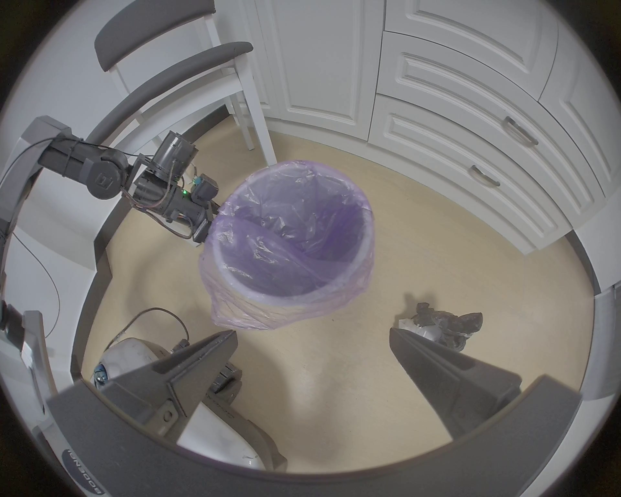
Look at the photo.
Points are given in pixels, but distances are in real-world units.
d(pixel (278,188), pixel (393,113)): 436 mm
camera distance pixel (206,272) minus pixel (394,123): -201 mm
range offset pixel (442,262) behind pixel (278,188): 151 mm
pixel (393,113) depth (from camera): 379 mm
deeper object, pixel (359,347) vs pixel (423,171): pixel (423,171)
